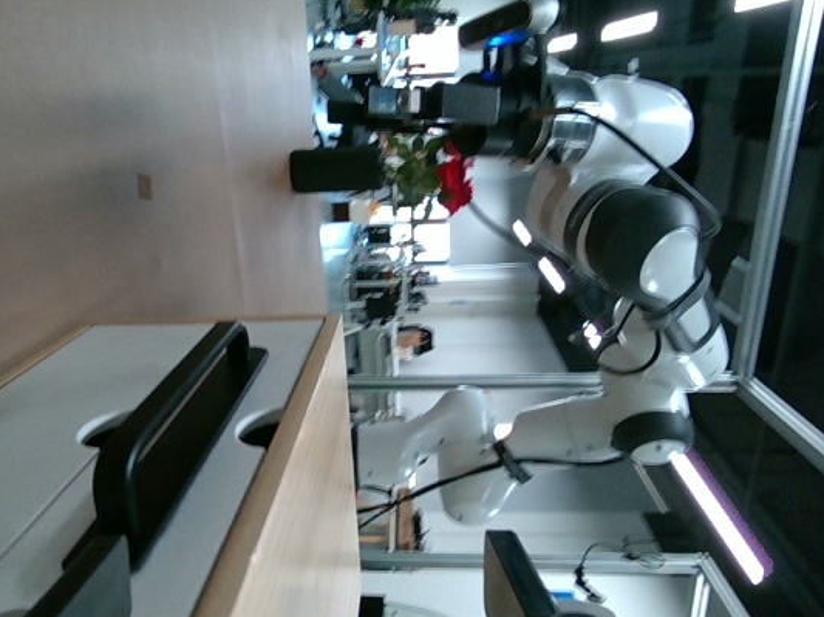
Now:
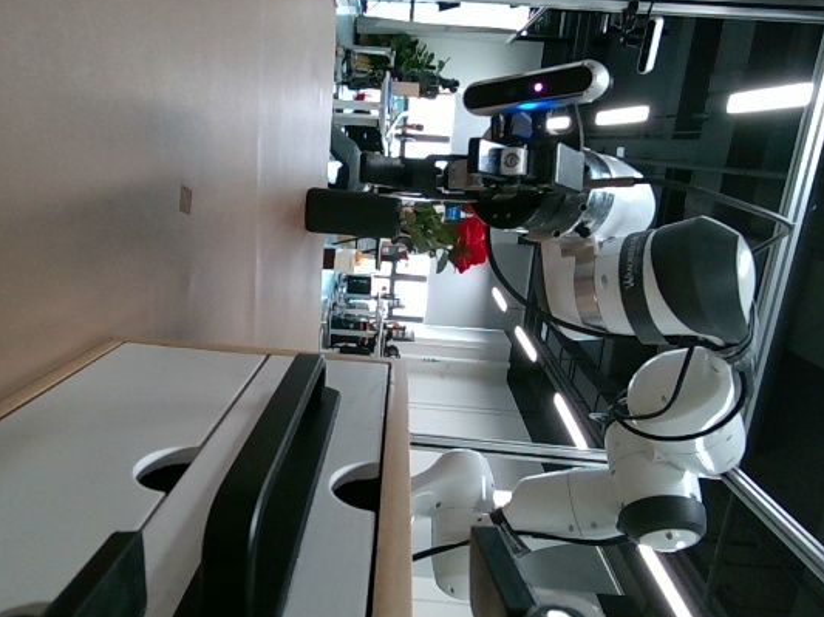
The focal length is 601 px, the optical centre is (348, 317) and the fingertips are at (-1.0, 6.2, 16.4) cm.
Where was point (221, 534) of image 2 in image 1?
[104, 473]
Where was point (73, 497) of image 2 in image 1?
[25, 461]
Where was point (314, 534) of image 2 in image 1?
[210, 470]
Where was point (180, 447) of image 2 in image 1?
[119, 412]
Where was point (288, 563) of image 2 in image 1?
[178, 493]
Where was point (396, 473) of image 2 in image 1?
[294, 415]
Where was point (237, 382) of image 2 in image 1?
[181, 351]
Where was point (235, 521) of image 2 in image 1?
[115, 463]
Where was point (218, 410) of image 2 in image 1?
[157, 377]
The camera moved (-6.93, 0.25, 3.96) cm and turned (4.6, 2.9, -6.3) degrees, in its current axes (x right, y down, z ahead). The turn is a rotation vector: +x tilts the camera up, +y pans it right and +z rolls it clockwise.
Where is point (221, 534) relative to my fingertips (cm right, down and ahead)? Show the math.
Match in image 1: (104, 473)
Lens distortion: small
With the camera's turn undone = (104, 473) rotated by (-4.6, -2.9, 6.3) degrees = (42, 499)
Disparity in x = 42 - 221 = -179 px
Pixels from centre = 42 - 348 = -306 px
Depth = (focal length * move right - pixels from centre * move ahead) / disparity = (601 * (-6.93) - (-306) * 3.96) / (-179) = (-4164.93 - (-1211.76)) / (-179) = -2953.17 / (-179) = 16.5 cm
Right of the camera = (x - centre x) * depth / focal length = (221 - 348) * 16.5 / 601 = -3.5 cm
Down from the camera = (y - centre y) * depth / focal length = (534 - 317) * 16.5 / 601 = 6.0 cm
Offset = (right, down, depth) - fingertips = (-3.5, 6.0, 16.5) - (-1.0, 6.2, 16.4) = (-2.5, -0.2, 0.1) cm
Between the fingers? maybe
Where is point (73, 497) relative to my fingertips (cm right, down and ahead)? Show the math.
Match in image 1: (25, 461)
Lens distortion: small
With the camera's turn undone = (25, 461) rotated by (-4.6, -2.9, 6.3) degrees = (-40, 478)
Disparity in x = -40 - 73 = -113 px
Pixels from centre = -40 - 348 = -388 px
Depth = (focal length * move right - pixels from centre * move ahead) / disparity = (601 * (-6.93) - (-388) * 3.96) / (-113) = (-4164.93 - (-1536.48)) / (-113) = -2628.45 / (-113) = 23.3 cm
Right of the camera = (x - centre x) * depth / focal length = (73 - 348) * 23.3 / 601 = -10.7 cm
Down from the camera = (y - centre y) * depth / focal length = (497 - 317) * 23.3 / 601 = 7.0 cm
Offset = (right, down, depth) - fingertips = (-10.7, 7.0, 23.3) - (-1.0, 6.2, 16.4) = (-9.7, 0.8, 6.9) cm
Between the fingers? no
